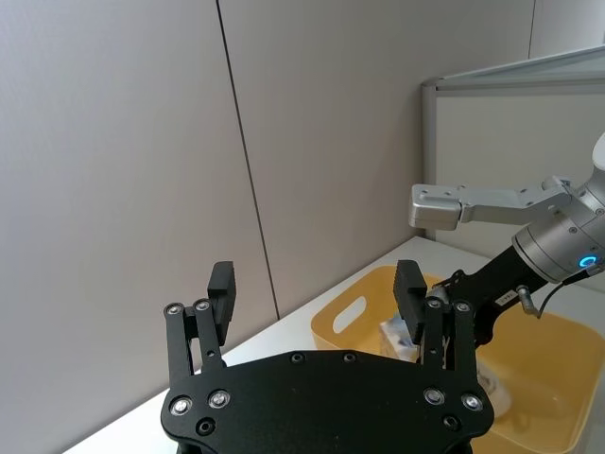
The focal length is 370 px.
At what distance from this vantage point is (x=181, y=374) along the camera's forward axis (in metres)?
0.13

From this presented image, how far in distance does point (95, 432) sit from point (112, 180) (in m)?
0.35

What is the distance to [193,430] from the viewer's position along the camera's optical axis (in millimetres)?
102

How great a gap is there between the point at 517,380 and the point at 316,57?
545 mm

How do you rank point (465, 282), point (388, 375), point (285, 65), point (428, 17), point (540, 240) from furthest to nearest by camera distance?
1. point (428, 17)
2. point (285, 65)
3. point (465, 282)
4. point (540, 240)
5. point (388, 375)

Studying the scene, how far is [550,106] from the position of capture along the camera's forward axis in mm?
587

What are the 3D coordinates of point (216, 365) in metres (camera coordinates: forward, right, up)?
(0.134, -0.031, -0.050)

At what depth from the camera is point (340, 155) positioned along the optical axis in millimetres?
670

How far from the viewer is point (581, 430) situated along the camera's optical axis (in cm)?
32.3

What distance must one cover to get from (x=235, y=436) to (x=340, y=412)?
1.17 inches

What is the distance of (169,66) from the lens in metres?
0.44

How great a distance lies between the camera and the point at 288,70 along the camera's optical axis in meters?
0.55

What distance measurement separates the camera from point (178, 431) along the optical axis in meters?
0.10

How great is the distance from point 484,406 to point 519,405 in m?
0.45

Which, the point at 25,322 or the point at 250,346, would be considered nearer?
the point at 25,322

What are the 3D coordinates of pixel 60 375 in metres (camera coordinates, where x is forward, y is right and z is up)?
(0.454, -0.298, -0.182)

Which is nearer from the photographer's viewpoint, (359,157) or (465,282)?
(465,282)

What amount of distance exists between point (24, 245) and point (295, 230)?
0.39 metres

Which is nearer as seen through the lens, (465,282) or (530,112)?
(465,282)

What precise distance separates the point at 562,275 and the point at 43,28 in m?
0.53

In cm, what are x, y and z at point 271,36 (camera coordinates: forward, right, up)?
(51.8, -4.2, 26.9)

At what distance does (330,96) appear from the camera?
616 millimetres

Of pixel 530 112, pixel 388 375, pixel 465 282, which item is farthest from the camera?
pixel 530 112
